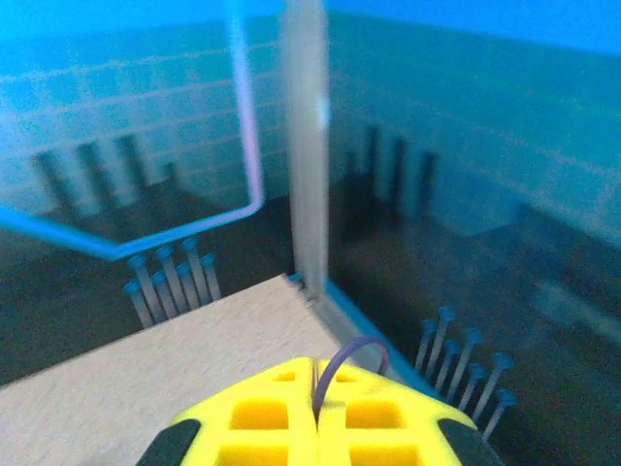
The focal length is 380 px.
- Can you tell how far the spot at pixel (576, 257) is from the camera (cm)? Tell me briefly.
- 27.5 centimetres.
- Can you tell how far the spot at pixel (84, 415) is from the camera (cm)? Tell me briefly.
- 47.0 centimetres.
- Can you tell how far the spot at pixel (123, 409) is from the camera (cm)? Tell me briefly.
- 47.5 centimetres.
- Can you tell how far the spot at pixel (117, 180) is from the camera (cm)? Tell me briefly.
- 45.2 centimetres.
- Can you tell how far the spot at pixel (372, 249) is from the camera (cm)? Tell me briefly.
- 51.7 centimetres.
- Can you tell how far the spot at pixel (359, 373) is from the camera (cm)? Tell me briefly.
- 8.1 centimetres.
